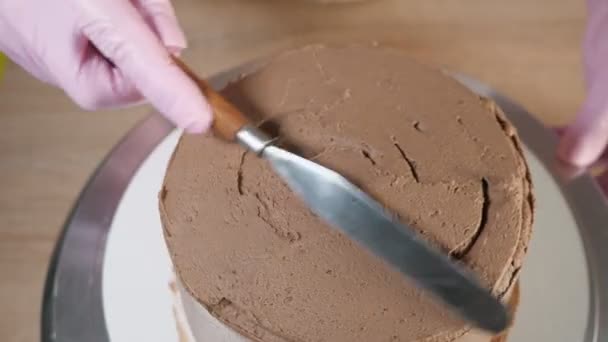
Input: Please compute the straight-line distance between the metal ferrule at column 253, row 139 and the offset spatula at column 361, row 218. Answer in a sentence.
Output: Between the metal ferrule at column 253, row 139 and the offset spatula at column 361, row 218, the distance is 6 cm.
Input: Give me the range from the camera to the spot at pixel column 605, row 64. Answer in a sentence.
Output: From where the picture was taken, the spot at pixel column 605, row 64 is about 62 cm away.
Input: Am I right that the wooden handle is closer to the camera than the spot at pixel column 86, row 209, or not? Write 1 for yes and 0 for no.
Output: 1
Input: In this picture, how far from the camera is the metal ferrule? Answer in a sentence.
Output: The photo places the metal ferrule at a depth of 53 cm.
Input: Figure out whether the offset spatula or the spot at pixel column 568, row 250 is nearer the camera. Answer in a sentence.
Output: In this photo, of the spot at pixel column 568, row 250 and the offset spatula, the one closer to the camera is the offset spatula.
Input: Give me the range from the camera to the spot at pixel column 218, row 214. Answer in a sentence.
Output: The distance between the camera and the spot at pixel column 218, row 214 comes out to 53 cm.
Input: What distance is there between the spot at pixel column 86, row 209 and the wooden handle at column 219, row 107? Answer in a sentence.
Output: The direct distance between the spot at pixel column 86, row 209 and the wooden handle at column 219, row 107 works out to 13 cm.
